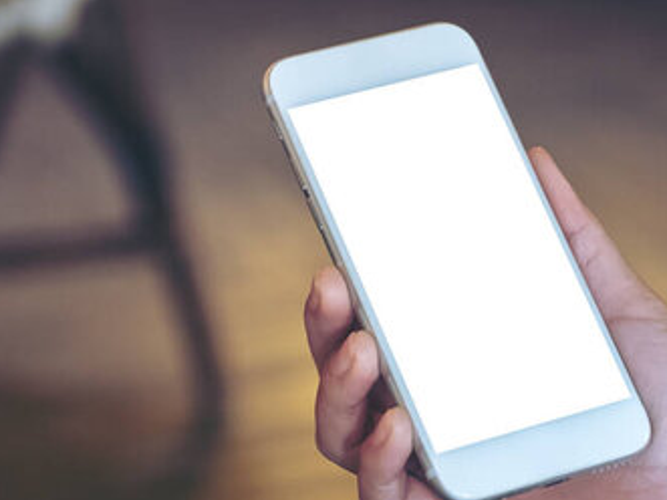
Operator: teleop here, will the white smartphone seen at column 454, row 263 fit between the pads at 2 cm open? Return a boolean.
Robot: False
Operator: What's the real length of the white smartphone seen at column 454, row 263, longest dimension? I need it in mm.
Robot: Roughly 132 mm
